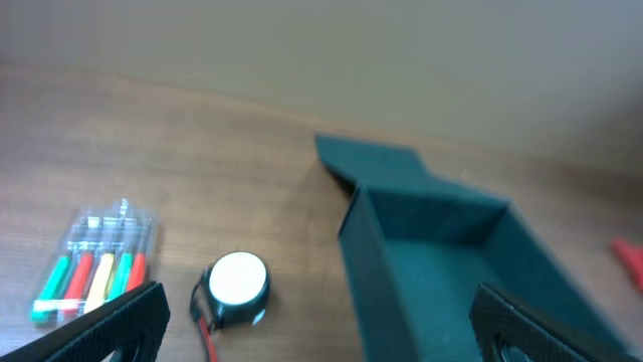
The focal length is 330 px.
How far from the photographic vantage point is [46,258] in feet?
0.905

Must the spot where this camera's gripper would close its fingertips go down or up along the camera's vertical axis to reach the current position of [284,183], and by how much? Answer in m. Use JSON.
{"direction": "up", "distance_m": 0.032}

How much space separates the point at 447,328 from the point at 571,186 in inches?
21.46

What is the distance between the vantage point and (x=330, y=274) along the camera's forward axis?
1.116 feet

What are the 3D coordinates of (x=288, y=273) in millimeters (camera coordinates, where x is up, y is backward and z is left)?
(-91, -328, 34)

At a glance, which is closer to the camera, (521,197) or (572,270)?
(572,270)

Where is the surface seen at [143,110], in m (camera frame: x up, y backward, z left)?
(0.111, -0.497, 0.274)

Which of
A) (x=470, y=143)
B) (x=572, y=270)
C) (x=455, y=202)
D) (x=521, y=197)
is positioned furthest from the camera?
(x=470, y=143)

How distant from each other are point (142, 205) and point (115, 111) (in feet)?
0.697

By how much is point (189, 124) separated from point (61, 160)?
172mm

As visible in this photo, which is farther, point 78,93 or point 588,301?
point 78,93

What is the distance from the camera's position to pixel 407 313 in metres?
0.231

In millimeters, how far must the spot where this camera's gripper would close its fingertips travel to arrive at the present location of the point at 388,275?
182

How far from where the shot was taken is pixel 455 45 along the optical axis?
22.44 inches

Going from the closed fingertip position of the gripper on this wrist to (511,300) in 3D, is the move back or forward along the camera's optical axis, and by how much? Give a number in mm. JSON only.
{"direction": "back", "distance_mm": 17}

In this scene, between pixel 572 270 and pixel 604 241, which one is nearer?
pixel 572 270

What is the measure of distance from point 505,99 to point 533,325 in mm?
691

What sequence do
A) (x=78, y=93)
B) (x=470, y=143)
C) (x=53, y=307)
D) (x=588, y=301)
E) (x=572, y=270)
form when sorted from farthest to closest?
(x=470, y=143), (x=78, y=93), (x=572, y=270), (x=588, y=301), (x=53, y=307)

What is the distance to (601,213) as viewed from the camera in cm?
60.7

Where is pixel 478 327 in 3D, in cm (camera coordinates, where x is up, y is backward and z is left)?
(-4.1, -9.2, -4.5)

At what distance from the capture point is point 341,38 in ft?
1.799

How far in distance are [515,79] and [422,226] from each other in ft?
1.390

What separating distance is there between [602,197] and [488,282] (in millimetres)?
480

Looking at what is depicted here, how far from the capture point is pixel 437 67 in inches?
23.44

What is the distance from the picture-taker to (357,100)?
2.052ft

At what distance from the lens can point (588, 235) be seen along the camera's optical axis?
1.749 ft

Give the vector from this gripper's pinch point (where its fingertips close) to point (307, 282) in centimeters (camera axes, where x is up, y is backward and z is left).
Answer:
(-6.6, -23.0, 1.3)
